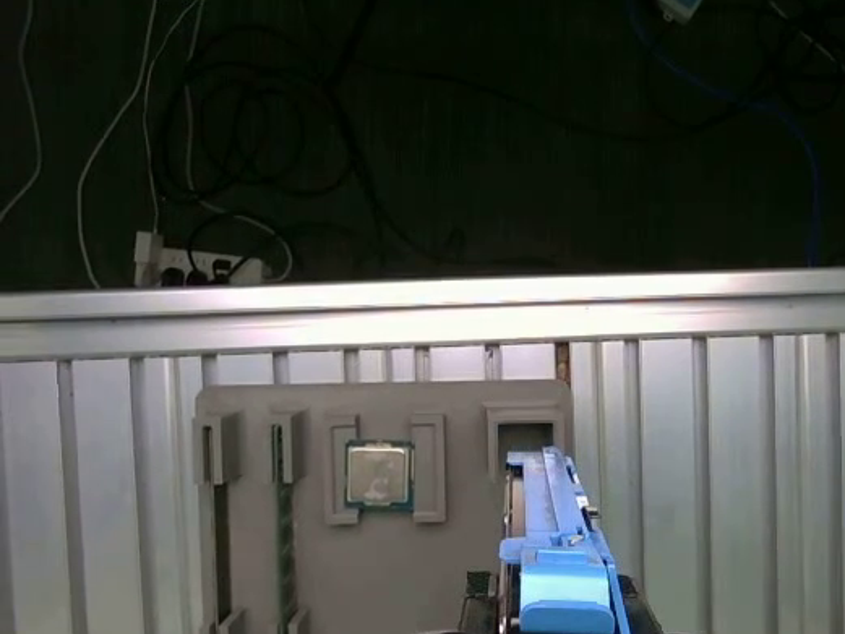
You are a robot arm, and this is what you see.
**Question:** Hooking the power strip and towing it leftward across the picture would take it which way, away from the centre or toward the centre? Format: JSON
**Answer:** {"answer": "away from the centre"}

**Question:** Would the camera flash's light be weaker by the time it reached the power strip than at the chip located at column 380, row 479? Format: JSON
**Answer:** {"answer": "yes"}

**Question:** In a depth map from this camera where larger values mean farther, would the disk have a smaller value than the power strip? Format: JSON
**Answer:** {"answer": "yes"}

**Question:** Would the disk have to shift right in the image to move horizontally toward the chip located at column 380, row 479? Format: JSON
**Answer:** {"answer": "no"}

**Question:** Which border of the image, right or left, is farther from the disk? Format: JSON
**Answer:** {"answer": "left"}

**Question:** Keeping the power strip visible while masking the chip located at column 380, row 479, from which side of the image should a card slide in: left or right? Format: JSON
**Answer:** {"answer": "right"}

